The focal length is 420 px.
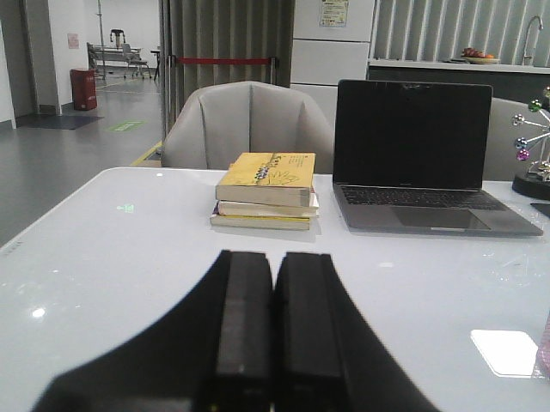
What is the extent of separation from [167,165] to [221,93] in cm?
26.0

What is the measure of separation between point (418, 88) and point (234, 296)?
0.798m

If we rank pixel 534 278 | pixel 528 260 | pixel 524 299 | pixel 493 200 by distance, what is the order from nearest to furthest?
pixel 524 299 → pixel 534 278 → pixel 528 260 → pixel 493 200

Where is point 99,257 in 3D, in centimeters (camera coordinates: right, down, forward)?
(-22.7, 9.1, 54.5)

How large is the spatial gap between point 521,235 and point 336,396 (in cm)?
69.9

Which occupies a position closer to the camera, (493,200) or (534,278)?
(534,278)

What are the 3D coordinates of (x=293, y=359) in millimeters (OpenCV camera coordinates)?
(3, 30, 73)

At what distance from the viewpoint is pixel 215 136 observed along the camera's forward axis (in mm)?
1150

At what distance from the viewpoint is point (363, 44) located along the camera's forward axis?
3042mm

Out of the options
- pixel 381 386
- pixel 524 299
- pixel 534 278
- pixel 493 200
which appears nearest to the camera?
pixel 381 386

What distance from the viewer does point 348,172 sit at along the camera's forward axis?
2.748ft

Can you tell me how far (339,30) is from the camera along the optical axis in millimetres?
3026

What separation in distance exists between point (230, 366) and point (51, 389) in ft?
0.088

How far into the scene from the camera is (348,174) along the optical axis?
839 millimetres

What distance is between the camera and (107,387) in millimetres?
61

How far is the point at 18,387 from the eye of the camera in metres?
0.341

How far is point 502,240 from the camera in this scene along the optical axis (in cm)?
64.1

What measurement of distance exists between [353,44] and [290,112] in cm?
210.9

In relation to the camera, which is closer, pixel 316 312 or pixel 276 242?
pixel 316 312

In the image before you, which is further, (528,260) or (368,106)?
(368,106)

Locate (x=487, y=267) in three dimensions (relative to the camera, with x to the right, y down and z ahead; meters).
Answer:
(0.281, 0.107, 0.562)

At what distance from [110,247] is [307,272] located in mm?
528

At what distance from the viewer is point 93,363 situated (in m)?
0.067
